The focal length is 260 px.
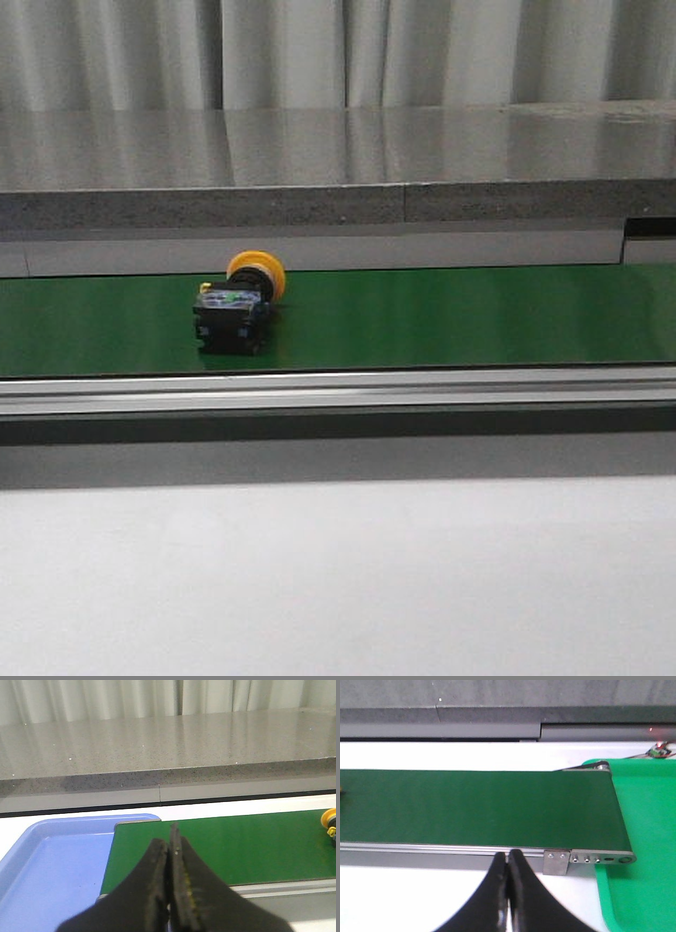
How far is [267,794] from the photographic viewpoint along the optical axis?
60.6cm

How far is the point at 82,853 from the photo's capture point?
1.505 ft

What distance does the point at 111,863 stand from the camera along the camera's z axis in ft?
1.11

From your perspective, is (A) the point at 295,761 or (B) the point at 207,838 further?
(A) the point at 295,761

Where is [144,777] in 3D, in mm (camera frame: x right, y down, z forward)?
(-51, -61, 560)

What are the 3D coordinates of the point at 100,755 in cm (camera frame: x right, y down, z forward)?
(-16.4, -12.3, 64.2)

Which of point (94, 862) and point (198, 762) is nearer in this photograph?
point (94, 862)

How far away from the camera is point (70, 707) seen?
3.149 ft

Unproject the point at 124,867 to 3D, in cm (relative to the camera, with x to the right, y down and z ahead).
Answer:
(-5.4, 7.6, 33.3)

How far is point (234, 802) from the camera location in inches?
23.55

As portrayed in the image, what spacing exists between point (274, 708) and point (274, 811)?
0.62 metres

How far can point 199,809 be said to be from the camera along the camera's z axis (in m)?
0.58

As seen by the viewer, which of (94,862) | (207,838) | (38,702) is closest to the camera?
(207,838)

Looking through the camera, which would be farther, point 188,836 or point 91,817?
point 91,817

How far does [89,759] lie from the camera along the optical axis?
24.54 inches

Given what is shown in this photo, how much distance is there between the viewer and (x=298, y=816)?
40.1 centimetres

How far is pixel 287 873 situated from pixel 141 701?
0.85m

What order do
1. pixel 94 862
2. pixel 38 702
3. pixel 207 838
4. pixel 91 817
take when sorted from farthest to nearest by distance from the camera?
pixel 38 702, pixel 91 817, pixel 94 862, pixel 207 838

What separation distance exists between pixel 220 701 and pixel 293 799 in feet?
1.81

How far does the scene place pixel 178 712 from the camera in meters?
1.00

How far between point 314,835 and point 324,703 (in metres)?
0.86

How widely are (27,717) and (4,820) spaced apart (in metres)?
0.55

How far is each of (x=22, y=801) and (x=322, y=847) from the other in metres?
0.56
